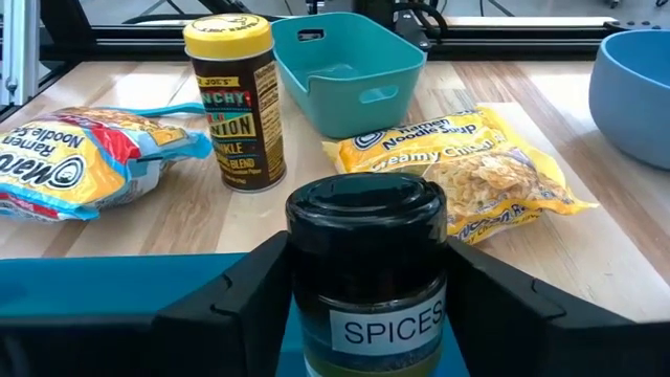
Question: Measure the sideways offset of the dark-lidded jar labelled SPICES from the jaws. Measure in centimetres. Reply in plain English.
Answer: 0.3 cm left to line up with the dark-lidded jar labelled SPICES.

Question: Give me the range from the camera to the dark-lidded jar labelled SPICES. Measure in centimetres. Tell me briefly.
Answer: About 7.9 cm.

